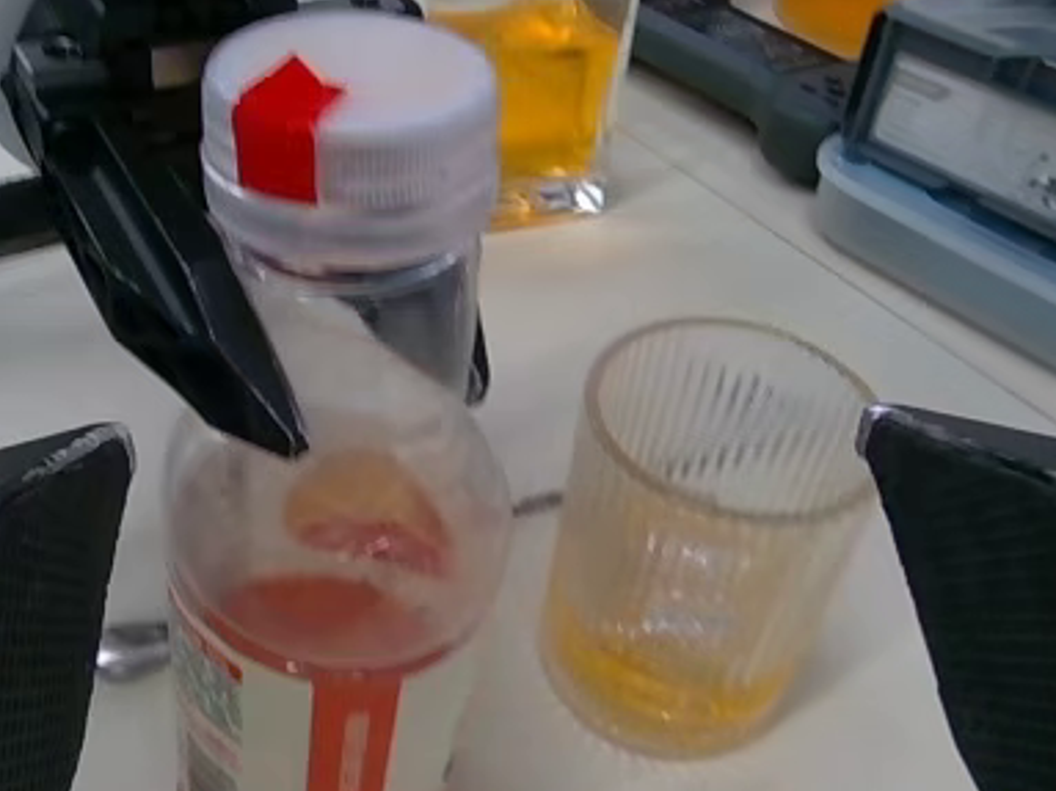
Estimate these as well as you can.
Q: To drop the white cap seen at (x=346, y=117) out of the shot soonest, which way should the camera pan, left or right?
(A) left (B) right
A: B
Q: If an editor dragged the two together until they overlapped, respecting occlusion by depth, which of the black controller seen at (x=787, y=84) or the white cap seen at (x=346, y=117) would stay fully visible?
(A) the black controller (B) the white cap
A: B
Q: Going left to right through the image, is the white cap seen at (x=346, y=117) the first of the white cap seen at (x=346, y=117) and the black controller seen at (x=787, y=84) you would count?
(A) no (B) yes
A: B
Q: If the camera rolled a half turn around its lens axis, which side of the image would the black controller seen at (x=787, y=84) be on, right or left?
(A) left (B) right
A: A
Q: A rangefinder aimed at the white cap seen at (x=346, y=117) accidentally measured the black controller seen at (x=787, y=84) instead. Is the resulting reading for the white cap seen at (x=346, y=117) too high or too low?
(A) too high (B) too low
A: A
